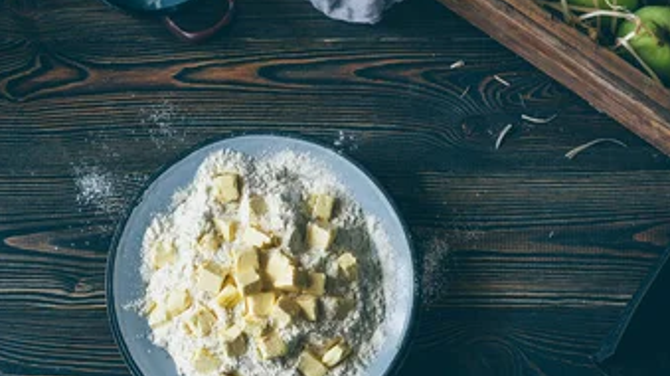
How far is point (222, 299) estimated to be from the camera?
1.19m

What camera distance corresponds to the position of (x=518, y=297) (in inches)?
52.5

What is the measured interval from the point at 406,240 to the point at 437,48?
317mm

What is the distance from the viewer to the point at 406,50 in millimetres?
1389

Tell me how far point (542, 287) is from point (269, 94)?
0.49 meters

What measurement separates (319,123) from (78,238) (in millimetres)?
392

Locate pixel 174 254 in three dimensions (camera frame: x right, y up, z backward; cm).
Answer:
(-22, -9, -124)

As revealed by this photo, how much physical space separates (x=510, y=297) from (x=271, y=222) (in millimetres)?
370

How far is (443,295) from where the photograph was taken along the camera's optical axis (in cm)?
132

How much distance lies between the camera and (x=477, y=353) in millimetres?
1314

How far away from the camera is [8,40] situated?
138 cm

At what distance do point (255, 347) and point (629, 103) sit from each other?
0.58m

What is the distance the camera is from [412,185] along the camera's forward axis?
4.46ft

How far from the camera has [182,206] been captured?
1.26 m

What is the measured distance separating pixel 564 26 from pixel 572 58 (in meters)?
0.04

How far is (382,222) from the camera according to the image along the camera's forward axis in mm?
1264

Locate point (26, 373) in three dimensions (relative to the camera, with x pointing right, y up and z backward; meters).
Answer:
(-0.44, -0.27, -1.30)

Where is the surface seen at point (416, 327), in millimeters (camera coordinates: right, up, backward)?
(107, -185, -1228)
